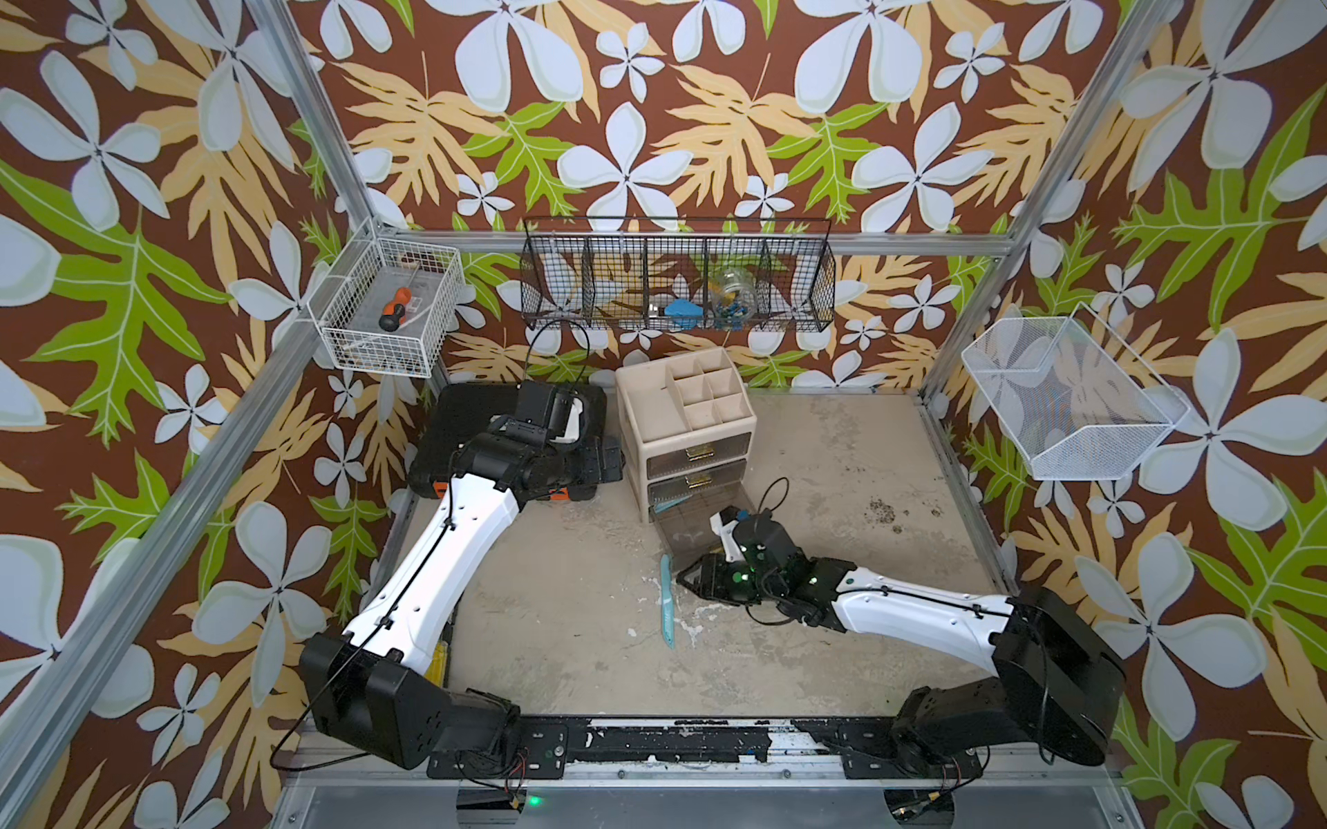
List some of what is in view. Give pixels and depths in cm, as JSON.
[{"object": "blue item in basket", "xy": [683, 311], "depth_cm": 96.9}, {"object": "white mesh corner basket", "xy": [1077, 400], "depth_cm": 82.4}]
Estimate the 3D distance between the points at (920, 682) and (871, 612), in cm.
38.7
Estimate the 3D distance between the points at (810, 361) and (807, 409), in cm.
11.4
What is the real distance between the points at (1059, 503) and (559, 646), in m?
0.887
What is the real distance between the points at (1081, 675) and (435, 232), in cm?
111.1
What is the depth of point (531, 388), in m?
0.588
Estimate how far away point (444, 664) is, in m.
0.812
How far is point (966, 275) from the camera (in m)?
1.031
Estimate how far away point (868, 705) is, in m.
0.802
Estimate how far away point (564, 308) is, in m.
1.100
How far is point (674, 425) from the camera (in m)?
0.870
